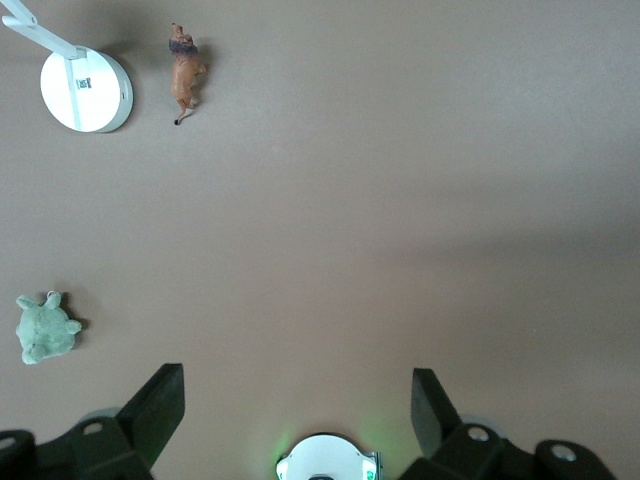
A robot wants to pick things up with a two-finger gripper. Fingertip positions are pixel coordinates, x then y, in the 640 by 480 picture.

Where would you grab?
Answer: [[168, 69], [200, 76]]

